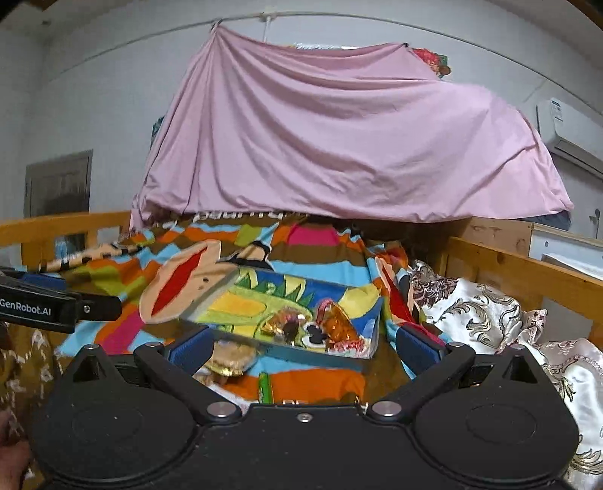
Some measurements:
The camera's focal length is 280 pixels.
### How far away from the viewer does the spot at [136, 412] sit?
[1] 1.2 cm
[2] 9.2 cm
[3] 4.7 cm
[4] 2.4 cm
[3] 4.7 cm

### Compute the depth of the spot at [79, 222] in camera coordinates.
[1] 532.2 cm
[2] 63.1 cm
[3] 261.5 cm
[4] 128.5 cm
[2] 63.1 cm

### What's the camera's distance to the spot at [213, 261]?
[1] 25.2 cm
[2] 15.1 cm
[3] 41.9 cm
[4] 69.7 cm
[4] 69.7 cm

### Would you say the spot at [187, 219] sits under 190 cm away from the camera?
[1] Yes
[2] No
[1] Yes

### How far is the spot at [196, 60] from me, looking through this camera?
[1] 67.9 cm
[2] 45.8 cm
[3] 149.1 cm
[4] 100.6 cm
[4] 100.6 cm

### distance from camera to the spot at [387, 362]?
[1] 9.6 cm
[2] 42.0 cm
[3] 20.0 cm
[2] 42.0 cm

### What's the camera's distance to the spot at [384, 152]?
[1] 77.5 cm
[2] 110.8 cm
[1] 77.5 cm

